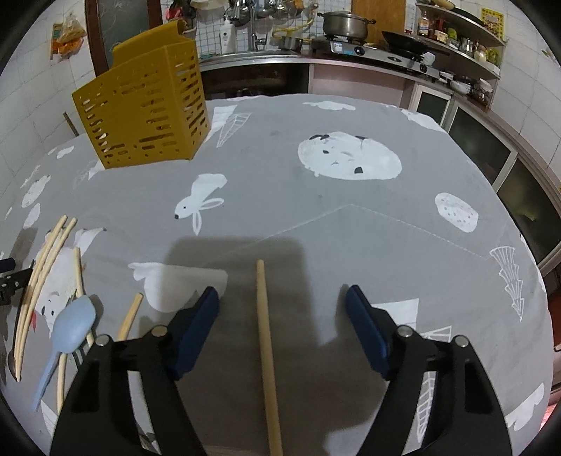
1. The spot at pixel (305,332) — depth? Report lengths in centimetres.
roughly 11.0 cm
2. Tell me the distance from the viewpoint to the spot at pixel (221,146). Report lengths in centimetres.
roughly 22.5 cm
3. How far does the camera sit from the spot at pixel (324,234)? Report lengths in centimetres.
roughly 15.0 cm
4. Where along the depth axis is the spot at pixel (335,194), counting from the camera? Report lengths in centimetres.
roughly 17.4 cm
5. Estimate the distance between the camera and the spot at pixel (208,135). Report lengths in centimetres.
roughly 24.4 cm
